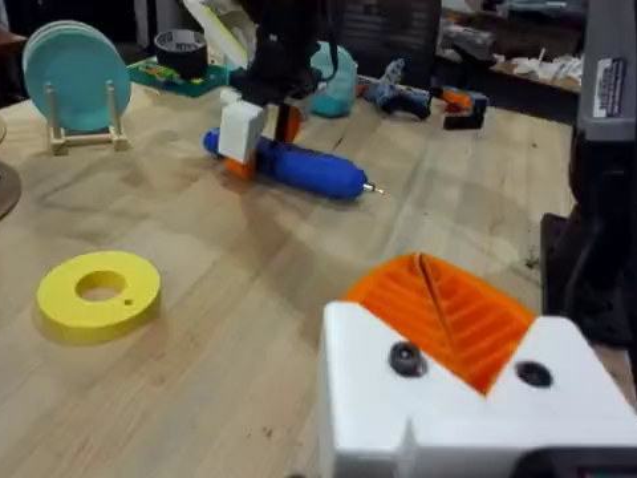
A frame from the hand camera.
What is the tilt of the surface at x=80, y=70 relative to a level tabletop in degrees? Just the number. 86
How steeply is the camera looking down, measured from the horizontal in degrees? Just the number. 35
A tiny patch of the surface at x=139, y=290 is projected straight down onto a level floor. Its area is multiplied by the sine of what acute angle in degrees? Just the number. 89
